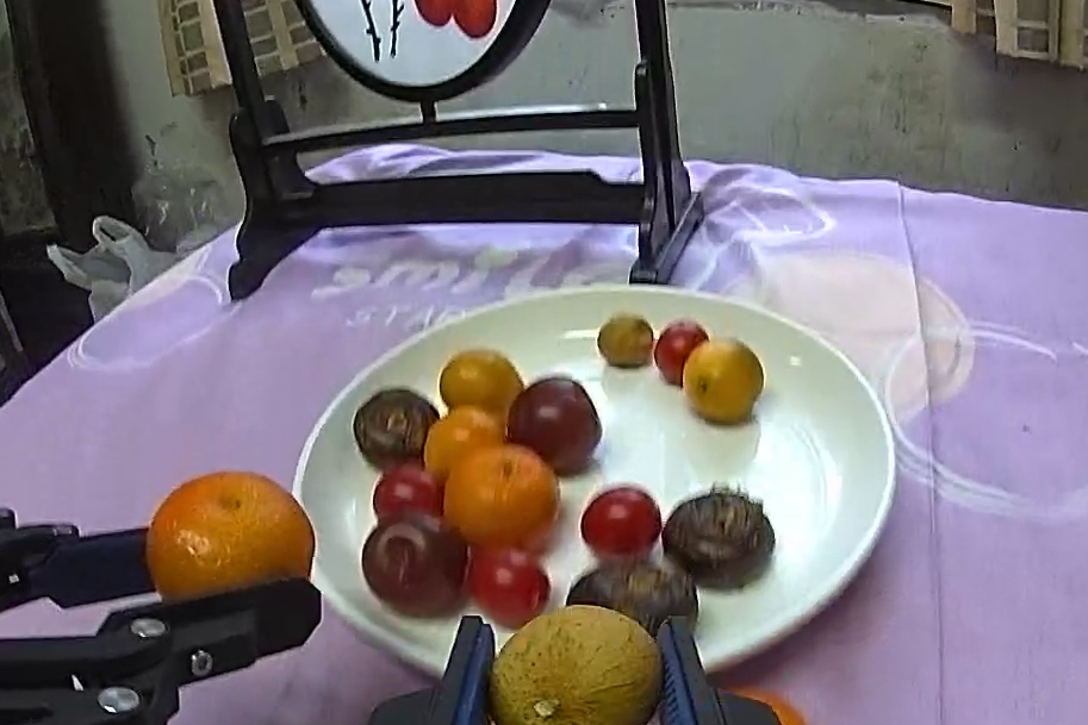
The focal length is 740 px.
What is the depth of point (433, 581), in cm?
25.2
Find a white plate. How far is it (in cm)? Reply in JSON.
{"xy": [813, 451], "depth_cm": 31.6}
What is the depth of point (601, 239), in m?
0.514
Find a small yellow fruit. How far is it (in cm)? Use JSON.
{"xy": [721, 376], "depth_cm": 32.7}
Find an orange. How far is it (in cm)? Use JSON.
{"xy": [230, 526], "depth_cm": 16.3}
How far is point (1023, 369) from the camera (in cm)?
34.0
